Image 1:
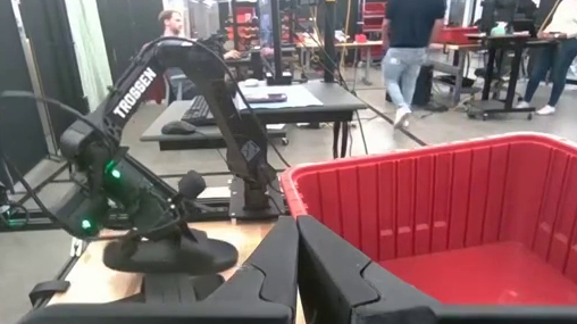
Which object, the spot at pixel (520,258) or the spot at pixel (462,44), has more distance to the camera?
the spot at pixel (462,44)
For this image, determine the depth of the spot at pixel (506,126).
13.9 ft
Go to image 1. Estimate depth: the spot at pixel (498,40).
14.7 ft
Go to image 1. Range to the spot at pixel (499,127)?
13.7 ft
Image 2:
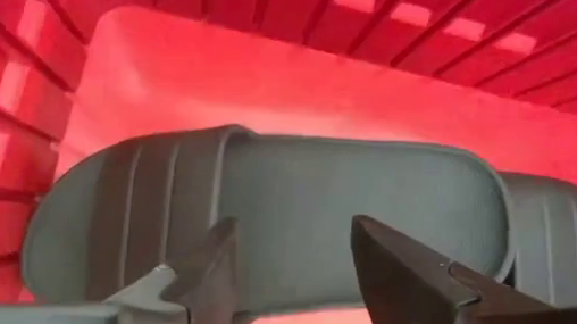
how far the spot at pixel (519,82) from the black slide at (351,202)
0.6 ft
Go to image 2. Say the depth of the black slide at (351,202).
0.6 ft
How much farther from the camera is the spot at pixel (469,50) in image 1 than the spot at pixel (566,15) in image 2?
15.0 ft
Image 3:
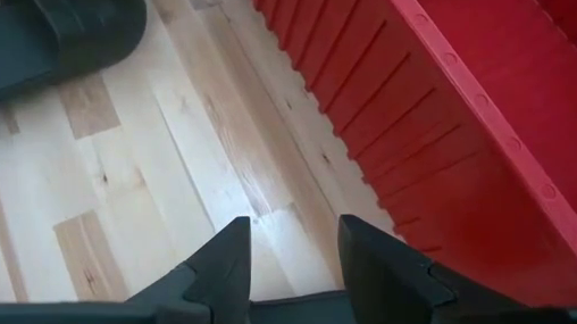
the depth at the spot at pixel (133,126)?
1.2 ft
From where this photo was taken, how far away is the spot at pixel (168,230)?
1.1 ft
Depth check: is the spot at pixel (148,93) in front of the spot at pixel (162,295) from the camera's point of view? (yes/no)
no
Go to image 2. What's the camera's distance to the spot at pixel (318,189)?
0.6 ft
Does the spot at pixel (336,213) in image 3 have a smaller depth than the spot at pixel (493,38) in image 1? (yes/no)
yes
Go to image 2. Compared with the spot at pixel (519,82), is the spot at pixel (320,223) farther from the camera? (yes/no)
no
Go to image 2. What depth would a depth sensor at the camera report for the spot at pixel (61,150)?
0.6 ft
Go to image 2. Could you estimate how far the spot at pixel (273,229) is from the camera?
0.5 ft
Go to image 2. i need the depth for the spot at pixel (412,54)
0.8 ft
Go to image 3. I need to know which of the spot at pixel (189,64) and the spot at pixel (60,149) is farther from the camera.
the spot at pixel (189,64)
